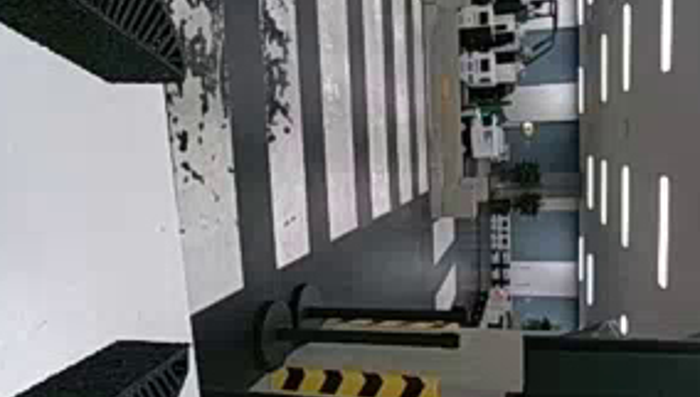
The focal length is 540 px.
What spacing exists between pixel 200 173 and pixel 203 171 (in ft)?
0.054

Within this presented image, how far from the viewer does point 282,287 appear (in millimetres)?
2679

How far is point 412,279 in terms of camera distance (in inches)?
215.53

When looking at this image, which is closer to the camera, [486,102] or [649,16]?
[649,16]

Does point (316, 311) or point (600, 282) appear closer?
point (316, 311)

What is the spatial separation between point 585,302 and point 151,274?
13.310 metres

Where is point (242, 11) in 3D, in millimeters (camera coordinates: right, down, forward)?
(-462, -813, 2365)

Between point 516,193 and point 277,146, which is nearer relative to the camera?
point 277,146

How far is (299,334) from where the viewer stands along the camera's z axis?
246.5 cm

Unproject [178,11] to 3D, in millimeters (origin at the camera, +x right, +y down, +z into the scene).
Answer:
(-603, -663, 1938)

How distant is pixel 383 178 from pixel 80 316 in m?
3.999

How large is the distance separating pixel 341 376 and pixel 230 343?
1.790 ft

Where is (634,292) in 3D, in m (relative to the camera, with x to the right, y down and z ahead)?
(4.003, 1.318, 7.254)

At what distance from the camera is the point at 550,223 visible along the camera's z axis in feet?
43.716

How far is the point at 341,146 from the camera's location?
3.533m

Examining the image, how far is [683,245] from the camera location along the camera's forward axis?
16.390ft

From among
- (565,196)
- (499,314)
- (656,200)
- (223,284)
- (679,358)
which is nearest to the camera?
(679,358)

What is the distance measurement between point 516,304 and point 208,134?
42.311 feet

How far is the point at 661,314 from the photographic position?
18.947ft

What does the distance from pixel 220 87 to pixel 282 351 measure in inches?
49.14

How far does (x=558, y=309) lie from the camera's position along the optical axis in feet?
43.499

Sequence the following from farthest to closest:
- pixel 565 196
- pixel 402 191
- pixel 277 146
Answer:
pixel 565 196 > pixel 402 191 > pixel 277 146

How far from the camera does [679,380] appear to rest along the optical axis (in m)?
1.366
